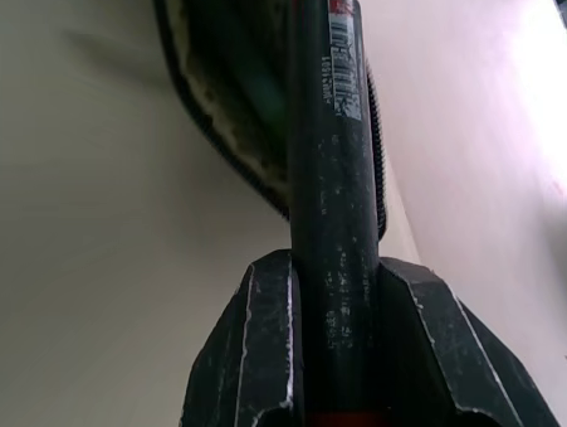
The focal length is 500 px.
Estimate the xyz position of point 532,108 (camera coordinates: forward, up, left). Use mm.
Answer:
(474, 101, -242)

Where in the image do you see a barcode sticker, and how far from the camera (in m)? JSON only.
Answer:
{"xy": [340, 63], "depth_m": 0.106}

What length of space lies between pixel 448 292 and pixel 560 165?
0.46 meters

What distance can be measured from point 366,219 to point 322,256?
0.48 inches

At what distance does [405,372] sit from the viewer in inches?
2.82

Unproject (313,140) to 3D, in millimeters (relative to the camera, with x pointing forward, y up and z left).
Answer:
(100, 15, -6)

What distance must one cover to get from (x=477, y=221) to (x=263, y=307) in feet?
1.02

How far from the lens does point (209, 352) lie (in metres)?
0.07

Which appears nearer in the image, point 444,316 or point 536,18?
point 444,316

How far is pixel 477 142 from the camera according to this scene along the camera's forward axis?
0.39 meters

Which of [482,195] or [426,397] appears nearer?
[426,397]

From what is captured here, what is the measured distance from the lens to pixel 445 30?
423 mm

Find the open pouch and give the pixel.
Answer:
[219, 63]

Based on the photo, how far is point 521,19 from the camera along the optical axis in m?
0.54

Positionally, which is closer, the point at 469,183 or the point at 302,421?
the point at 302,421

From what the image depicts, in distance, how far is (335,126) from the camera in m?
0.10

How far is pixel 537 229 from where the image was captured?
1.290 feet

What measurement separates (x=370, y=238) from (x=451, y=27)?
0.40 metres

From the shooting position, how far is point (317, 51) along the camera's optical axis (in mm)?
107
